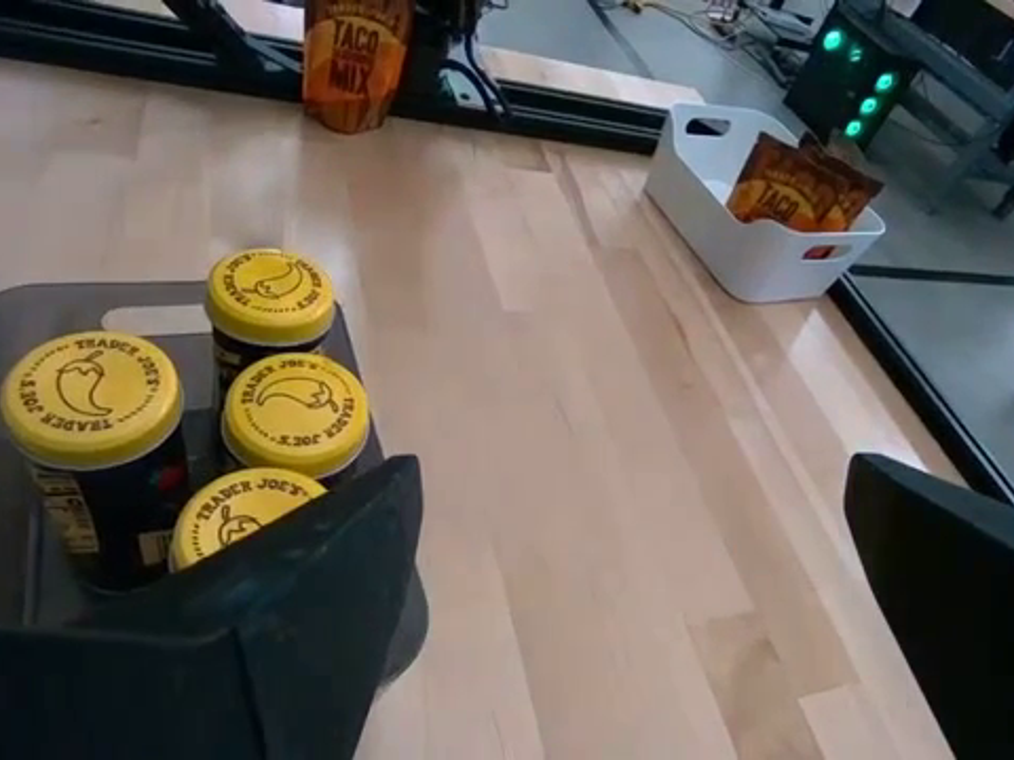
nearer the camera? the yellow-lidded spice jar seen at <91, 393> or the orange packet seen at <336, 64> The yellow-lidded spice jar.
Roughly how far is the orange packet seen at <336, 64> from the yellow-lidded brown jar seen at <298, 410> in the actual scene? ~406 millimeters.
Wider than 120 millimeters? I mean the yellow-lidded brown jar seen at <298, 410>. No.
